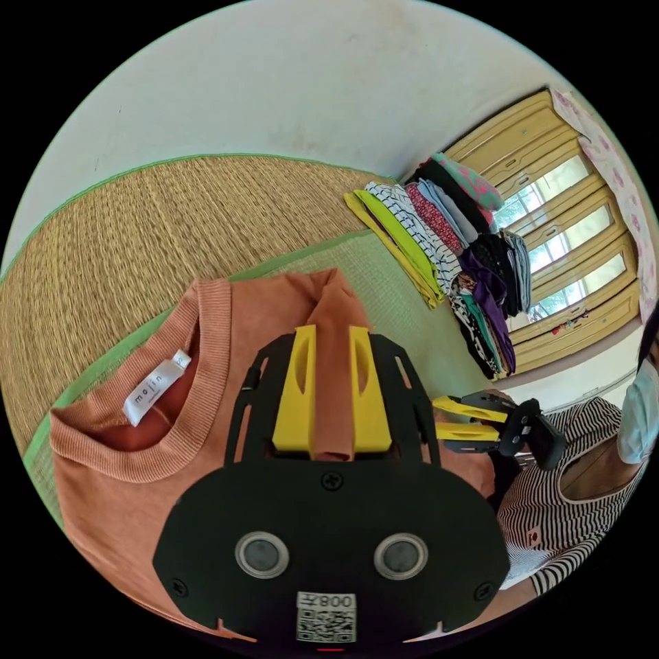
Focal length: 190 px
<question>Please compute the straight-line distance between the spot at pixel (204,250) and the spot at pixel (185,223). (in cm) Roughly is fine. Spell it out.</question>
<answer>Six centimetres</answer>
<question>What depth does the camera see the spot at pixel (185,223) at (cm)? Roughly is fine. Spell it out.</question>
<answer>Nineteen centimetres</answer>
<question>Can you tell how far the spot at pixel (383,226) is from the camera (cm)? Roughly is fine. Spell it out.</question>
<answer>Forty-seven centimetres</answer>
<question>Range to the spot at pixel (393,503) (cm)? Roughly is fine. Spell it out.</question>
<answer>Four centimetres</answer>
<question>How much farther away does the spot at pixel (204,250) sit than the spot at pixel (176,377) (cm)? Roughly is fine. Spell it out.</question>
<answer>Six centimetres</answer>
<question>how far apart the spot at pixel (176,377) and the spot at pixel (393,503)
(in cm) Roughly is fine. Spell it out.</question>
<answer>Nineteen centimetres</answer>
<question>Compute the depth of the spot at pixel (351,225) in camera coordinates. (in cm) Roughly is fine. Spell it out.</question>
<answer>Forty-three centimetres</answer>
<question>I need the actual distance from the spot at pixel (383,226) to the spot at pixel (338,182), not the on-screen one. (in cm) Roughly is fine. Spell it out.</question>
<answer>Twenty-one centimetres</answer>
